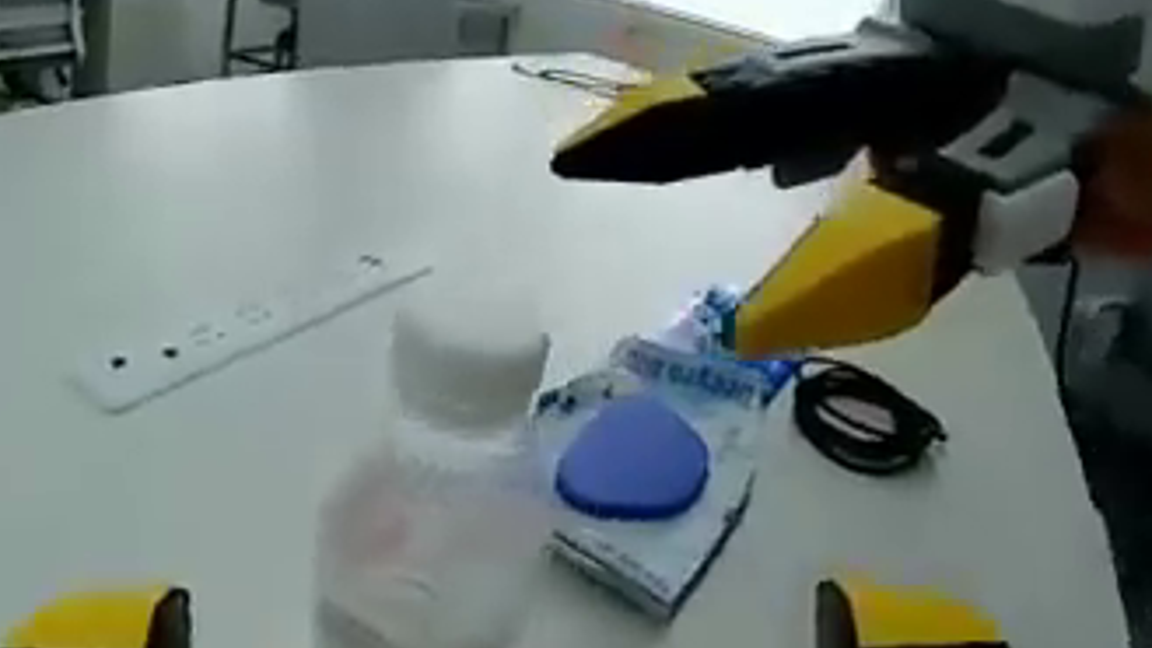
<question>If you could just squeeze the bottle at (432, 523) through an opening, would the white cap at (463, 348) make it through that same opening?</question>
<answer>yes</answer>
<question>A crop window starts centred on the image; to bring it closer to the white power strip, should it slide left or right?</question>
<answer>left</answer>
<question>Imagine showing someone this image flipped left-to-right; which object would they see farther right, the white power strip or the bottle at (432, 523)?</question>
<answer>the white power strip</answer>
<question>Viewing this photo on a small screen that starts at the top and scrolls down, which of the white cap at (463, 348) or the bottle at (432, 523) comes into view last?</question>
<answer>the bottle</answer>
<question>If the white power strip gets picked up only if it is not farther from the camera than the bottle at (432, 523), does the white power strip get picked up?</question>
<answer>no</answer>
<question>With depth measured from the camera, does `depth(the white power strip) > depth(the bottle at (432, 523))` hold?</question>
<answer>yes</answer>
